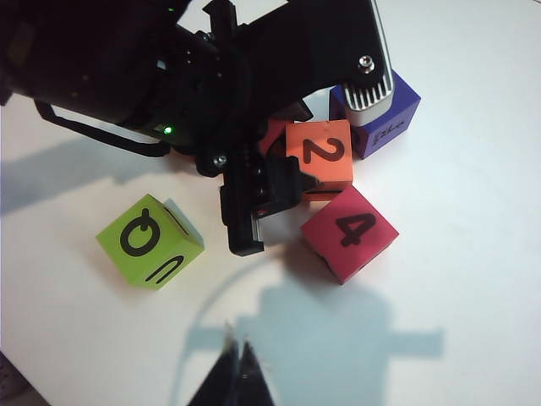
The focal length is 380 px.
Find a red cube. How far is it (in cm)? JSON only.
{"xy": [348, 232], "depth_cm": 27.6}
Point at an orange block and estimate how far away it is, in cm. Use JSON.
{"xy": [319, 144], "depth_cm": 29.6}
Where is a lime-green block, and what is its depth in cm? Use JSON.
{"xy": [149, 244], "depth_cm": 29.0}
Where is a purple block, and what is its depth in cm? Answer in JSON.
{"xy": [368, 137], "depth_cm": 30.1}
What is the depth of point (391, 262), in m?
0.315
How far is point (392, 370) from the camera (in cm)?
29.2
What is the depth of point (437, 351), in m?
0.293
